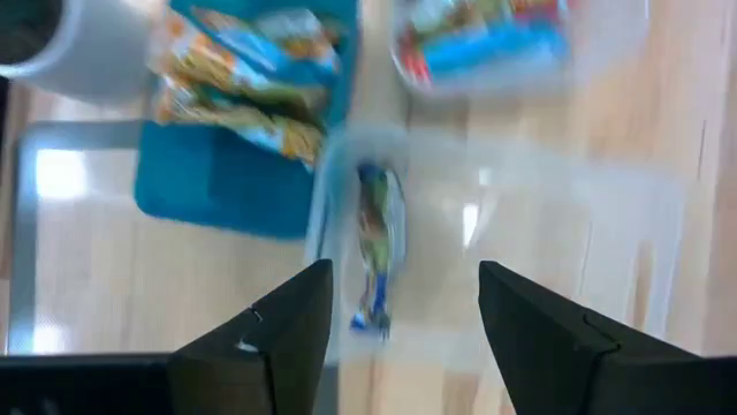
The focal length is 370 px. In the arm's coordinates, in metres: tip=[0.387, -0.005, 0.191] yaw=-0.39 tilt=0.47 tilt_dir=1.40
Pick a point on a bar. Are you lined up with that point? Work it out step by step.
Bar: at (374, 242)
Where the gripper would land: (412, 262)
Offset right in the image ≈ -0.025 m
Offset up in the image ≈ 0.014 m
Image right, in the arm's axes = (cos(yaw), sin(yaw)) = (cos(-0.39), sin(-0.39)) = (0.925, -0.380)
Image up, in the arm's axes = (-sin(yaw), cos(yaw)) = (0.380, 0.925)
Move = offset right × image right + offset up × image up = -0.025 × (0.925, -0.380) + 0.014 × (0.380, 0.925) = (-0.018, 0.022) m
New position = tip + move = (0.387, -0.005) + (-0.018, 0.022) = (0.369, 0.017) m
Distance to move = √((-0.018)² + 0.022²) = 0.028 m
Lined up (within 0.02 m)? 0.028 ≥ 0.02, so no
